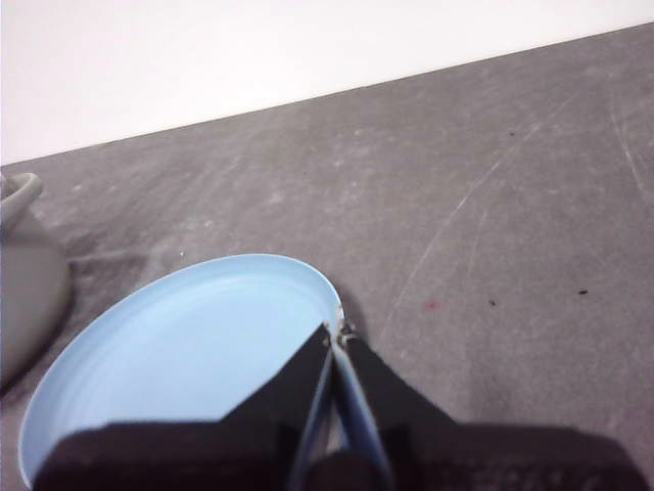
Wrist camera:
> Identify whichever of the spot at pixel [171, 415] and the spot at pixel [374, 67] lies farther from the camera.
spot at pixel [374, 67]
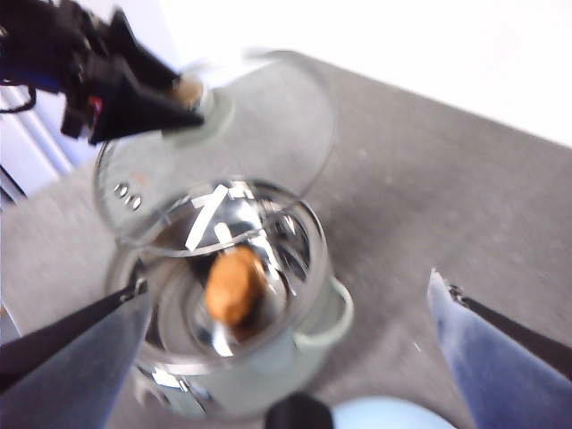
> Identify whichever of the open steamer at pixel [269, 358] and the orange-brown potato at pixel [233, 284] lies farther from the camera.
orange-brown potato
